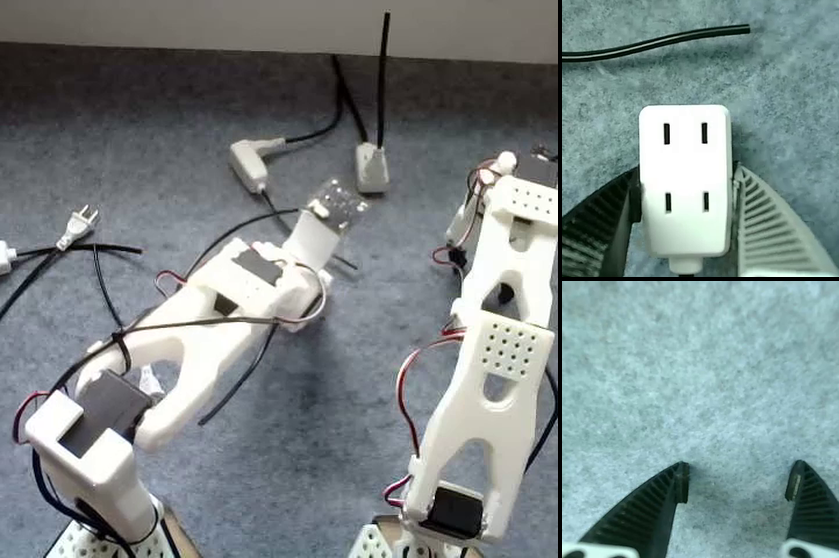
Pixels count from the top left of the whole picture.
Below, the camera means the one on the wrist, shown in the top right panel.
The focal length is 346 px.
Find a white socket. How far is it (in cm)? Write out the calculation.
Pixel: (684, 147)
Opposite edges: (686, 105), (686, 274)
Size in the image = 274 - 105 = 169 px
True size ≈ 5.7 cm
Depth = focal length · true size / size in the image = 346 · 5.7 / 169 = 11.7 cm
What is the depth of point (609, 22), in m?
0.142
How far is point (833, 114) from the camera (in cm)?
13.3
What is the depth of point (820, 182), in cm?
13.4
